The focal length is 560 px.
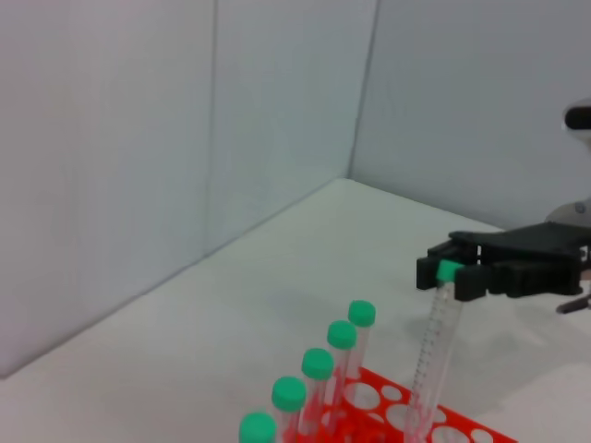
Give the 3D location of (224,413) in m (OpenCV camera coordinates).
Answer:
(-0.054, 0.160, 0.474)

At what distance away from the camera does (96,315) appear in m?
0.56

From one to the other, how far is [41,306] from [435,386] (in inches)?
13.17

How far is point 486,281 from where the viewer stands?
0.36m

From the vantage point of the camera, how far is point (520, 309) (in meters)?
0.67

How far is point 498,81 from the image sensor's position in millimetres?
795

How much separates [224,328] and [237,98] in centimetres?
25.3

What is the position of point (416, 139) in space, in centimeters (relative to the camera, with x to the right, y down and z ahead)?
(19.9, -13.2, 88.7)

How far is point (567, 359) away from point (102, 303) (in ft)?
1.58

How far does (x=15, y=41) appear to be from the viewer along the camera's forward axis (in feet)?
1.28

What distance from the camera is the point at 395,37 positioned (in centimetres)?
84.6

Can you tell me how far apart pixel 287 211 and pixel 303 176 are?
60mm

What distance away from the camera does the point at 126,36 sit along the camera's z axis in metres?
0.47

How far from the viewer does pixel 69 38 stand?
424 millimetres

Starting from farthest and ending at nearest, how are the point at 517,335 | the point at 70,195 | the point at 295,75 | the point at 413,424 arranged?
the point at 295,75 → the point at 517,335 → the point at 70,195 → the point at 413,424

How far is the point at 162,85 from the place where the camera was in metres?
0.52

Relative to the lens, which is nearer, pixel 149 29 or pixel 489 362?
pixel 149 29

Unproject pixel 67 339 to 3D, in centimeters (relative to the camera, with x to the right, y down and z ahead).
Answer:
(-20.8, 10.9, 53.3)

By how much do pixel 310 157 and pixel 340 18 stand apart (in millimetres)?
194

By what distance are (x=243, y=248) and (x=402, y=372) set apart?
25.8 cm

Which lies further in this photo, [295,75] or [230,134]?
[295,75]

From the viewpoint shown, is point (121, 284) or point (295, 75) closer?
point (121, 284)

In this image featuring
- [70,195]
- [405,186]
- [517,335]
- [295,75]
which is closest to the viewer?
[70,195]
